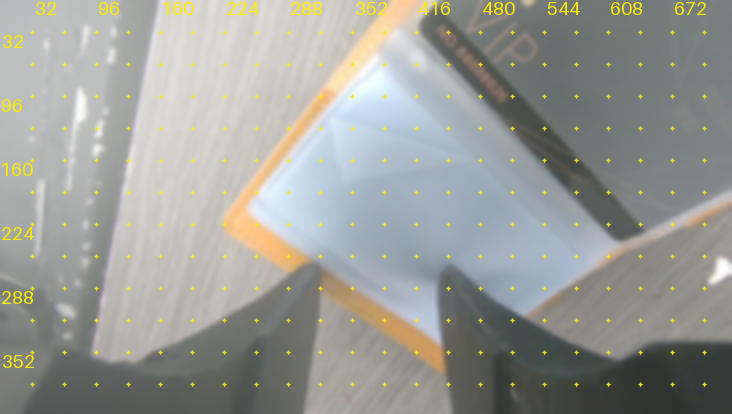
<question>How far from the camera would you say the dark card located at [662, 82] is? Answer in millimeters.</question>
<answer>105</answer>
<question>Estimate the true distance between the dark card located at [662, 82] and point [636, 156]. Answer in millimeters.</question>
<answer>19</answer>
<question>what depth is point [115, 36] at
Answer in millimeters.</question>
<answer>133</answer>
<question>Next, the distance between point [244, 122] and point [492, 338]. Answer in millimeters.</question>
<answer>99</answer>
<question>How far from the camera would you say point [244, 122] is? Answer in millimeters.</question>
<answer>139</answer>
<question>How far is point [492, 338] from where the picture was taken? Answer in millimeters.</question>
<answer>81</answer>
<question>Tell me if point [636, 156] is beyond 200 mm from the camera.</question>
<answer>Nope.</answer>
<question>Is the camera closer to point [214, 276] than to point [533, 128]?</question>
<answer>Nope.</answer>
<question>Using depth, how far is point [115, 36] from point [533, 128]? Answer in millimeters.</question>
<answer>123</answer>
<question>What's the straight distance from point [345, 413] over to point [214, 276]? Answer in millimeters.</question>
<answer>87</answer>
